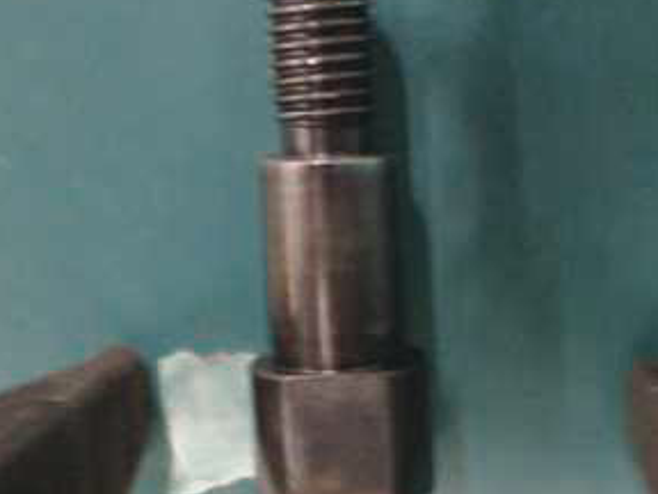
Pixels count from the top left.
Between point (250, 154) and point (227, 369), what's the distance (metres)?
0.024
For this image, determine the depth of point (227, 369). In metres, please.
0.165
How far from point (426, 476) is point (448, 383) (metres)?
0.012
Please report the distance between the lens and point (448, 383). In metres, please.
0.164
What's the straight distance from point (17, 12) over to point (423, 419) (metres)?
0.060
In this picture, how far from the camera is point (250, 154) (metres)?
0.160
